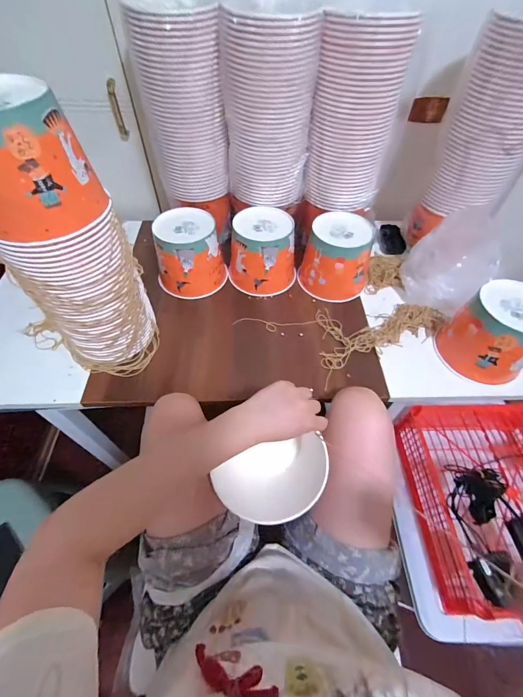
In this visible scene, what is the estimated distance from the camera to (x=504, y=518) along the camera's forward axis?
0.720 m

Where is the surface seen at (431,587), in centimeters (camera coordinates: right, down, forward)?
(41.9, 58.8, 77.3)

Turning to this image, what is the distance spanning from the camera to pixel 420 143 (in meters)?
0.714

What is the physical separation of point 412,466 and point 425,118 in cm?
90.0

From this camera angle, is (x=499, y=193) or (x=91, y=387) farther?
(x=499, y=193)

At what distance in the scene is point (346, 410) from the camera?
19.44 inches

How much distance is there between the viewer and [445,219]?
66.8cm

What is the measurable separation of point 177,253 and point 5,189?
0.305 meters

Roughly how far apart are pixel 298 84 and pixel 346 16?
110 millimetres

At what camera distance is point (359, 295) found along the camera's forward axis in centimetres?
74.0

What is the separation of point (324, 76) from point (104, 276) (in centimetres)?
52.4

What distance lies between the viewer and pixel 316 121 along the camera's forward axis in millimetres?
613

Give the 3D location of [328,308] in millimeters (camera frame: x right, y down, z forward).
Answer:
(151, -90, 712)

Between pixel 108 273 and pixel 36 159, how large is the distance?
167 millimetres

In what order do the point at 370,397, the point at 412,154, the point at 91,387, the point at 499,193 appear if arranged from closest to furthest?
1. the point at 370,397
2. the point at 91,387
3. the point at 499,193
4. the point at 412,154

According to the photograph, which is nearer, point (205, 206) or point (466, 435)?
point (205, 206)

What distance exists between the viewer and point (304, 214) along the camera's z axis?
0.808m

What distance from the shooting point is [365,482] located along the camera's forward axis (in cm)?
45.2

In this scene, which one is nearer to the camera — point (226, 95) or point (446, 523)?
point (226, 95)

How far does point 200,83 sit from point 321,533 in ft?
2.587

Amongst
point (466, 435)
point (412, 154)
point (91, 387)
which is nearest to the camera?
point (91, 387)

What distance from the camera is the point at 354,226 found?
2.240 feet

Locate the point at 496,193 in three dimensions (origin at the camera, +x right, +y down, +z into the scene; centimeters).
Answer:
(47.6, -31.5, 63.6)
